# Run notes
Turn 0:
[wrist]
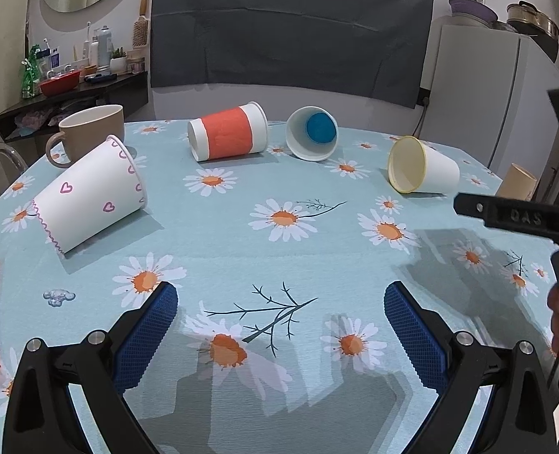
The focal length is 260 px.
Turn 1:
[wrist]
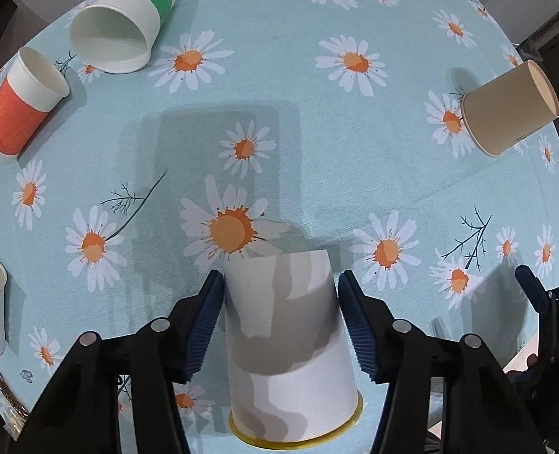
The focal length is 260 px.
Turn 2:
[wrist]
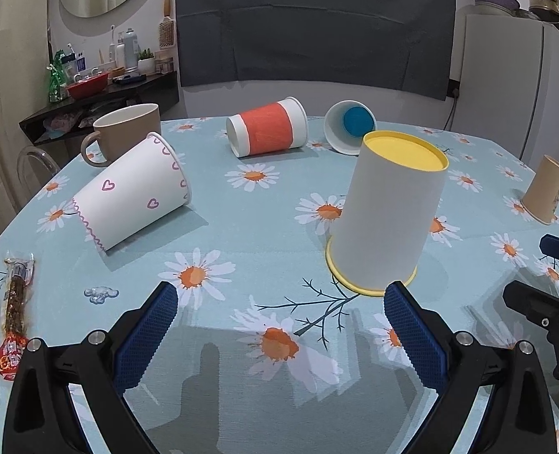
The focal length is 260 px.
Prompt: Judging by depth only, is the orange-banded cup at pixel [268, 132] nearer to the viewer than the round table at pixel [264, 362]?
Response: No.

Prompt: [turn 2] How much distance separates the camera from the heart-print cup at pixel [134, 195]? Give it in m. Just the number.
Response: 0.170

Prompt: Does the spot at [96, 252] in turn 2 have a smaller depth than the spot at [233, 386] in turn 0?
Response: No.

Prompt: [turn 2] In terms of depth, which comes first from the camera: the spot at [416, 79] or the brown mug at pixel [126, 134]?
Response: brown mug at pixel [126, 134]

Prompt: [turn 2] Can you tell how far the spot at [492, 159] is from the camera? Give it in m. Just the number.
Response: 0.392

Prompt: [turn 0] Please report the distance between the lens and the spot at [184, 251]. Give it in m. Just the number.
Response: 0.188

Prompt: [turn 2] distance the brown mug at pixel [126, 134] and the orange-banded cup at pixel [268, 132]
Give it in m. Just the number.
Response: 0.180

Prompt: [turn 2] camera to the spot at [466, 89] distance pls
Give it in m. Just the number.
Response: 0.801

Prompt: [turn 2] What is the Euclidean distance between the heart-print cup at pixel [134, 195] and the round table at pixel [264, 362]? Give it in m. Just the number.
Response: 0.146

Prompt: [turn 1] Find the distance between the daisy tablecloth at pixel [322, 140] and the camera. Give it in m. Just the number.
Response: 0.163

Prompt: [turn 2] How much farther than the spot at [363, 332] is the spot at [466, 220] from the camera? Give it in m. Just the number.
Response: 0.085

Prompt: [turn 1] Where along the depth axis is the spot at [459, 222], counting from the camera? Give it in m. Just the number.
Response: 0.168

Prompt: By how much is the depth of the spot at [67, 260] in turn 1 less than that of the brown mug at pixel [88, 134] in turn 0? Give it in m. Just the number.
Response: 0.089

